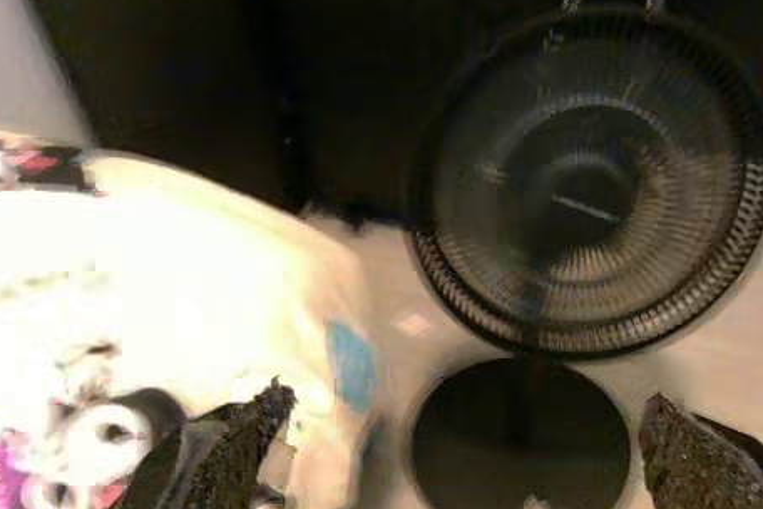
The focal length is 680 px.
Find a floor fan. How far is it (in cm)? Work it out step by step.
Position in the image: (591, 183)
Edge pixels: (415, 161), (700, 316)
Size in pixels = √((700 − 415)² + (316 − 161)²) = 324 px
Real size ≈ 31.5 cm
Depth = focal length × real size ÷ size in pixels = 680 × 31.5 ÷ 324 = 66.1 cm
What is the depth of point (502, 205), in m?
0.683
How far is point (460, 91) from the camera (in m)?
0.641
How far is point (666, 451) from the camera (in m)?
0.106
